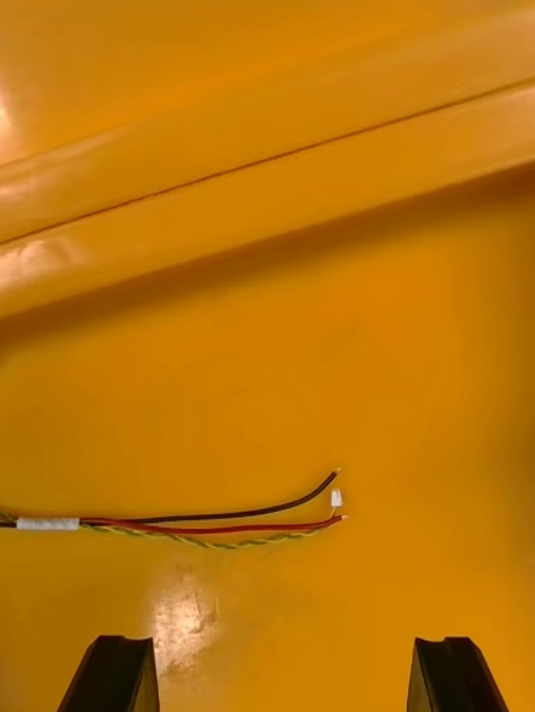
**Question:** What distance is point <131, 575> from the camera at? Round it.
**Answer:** 9 inches

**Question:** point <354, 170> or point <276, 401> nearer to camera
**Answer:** point <354, 170>

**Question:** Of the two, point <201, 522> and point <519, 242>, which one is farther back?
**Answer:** point <201, 522>

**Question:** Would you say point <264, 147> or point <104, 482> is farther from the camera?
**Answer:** point <104, 482>

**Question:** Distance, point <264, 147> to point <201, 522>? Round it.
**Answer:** 6 inches

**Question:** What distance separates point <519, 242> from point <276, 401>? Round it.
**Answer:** 4 inches

